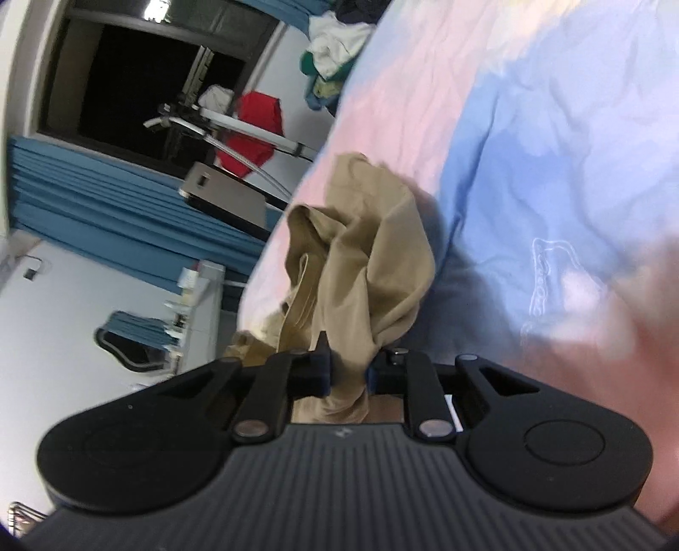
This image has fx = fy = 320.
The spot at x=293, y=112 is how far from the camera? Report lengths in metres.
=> Approximately 1.526 m.
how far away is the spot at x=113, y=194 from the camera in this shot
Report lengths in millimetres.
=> Looks like 1558 mm.
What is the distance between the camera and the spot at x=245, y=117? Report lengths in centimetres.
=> Depth: 119.5 cm.
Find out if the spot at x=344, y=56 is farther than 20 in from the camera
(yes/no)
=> yes
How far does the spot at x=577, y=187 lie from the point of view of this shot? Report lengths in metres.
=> Approximately 0.149 m.
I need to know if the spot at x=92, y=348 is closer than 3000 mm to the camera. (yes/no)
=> yes
